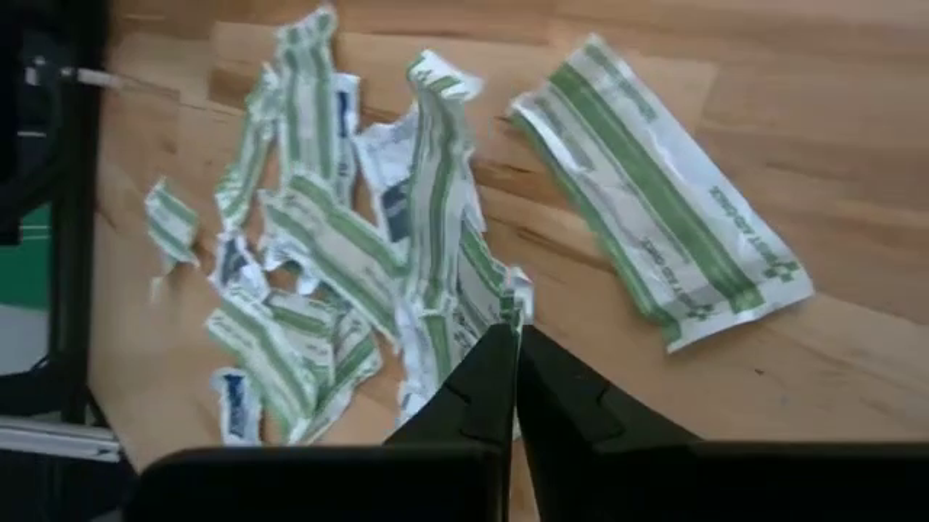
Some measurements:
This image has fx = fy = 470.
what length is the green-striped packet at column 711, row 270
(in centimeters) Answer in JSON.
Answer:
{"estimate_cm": 8.3}
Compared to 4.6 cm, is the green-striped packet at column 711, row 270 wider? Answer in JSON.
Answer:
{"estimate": false}
